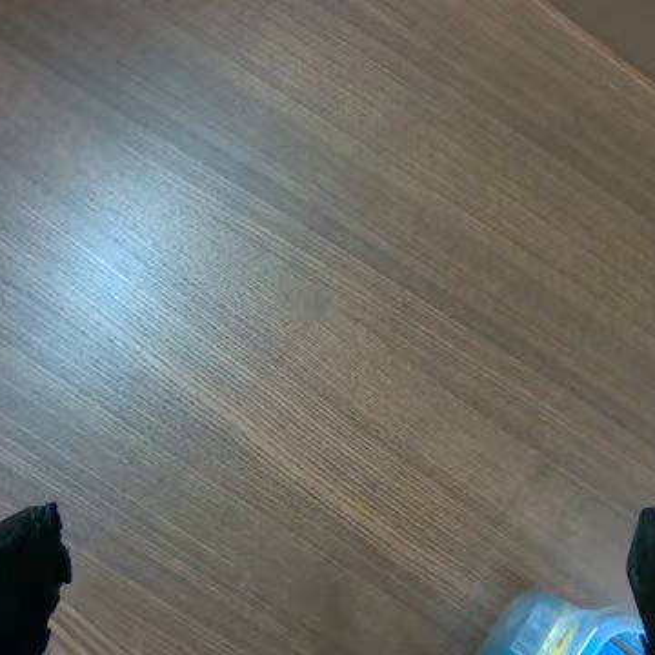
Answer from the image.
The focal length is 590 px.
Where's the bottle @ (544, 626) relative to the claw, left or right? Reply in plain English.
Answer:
In this image, the bottle @ (544, 626) sits on the gripper's right.
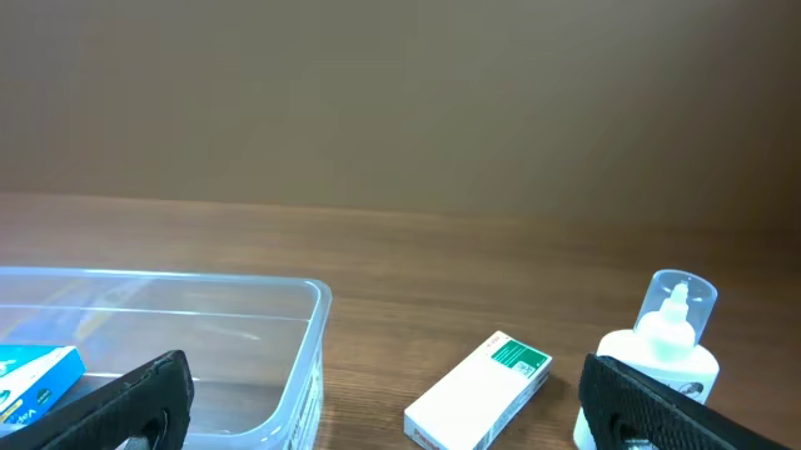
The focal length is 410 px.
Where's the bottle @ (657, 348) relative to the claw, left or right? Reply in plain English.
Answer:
In this image, the bottle @ (657, 348) sits on the gripper's right.
